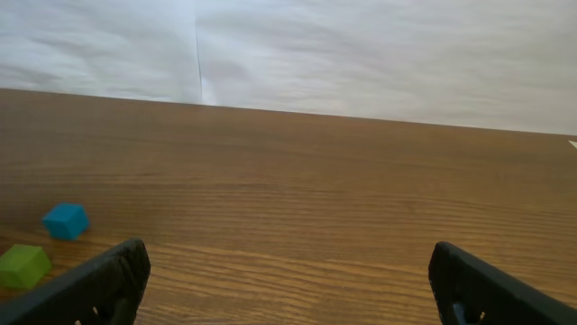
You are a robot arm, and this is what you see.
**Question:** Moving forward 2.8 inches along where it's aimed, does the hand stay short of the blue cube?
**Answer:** Yes.

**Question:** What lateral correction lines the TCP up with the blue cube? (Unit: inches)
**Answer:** 9.2 inches left.

